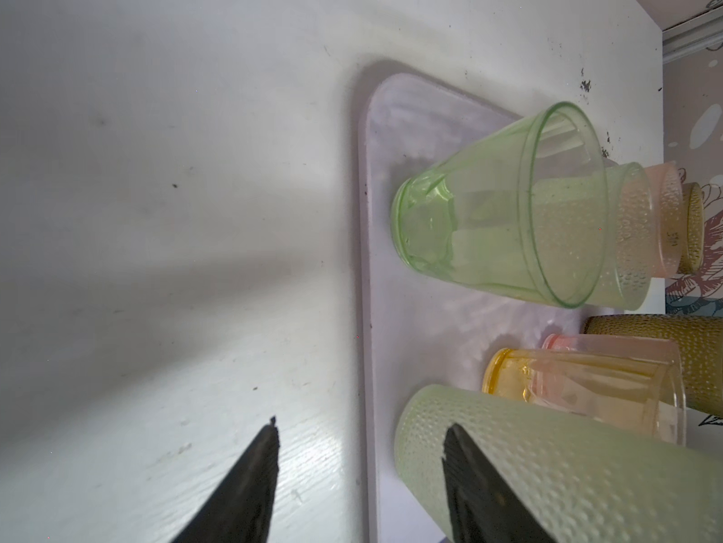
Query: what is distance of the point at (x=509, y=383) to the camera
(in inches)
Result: 8.3 inches
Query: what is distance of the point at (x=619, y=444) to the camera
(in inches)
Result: 4.3 inches
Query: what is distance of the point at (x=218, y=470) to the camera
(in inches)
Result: 4.8 inches
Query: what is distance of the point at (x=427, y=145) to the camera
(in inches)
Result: 7.0 inches
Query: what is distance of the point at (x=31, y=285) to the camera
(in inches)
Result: 3.5 inches
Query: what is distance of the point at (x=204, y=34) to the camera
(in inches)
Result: 4.4 inches
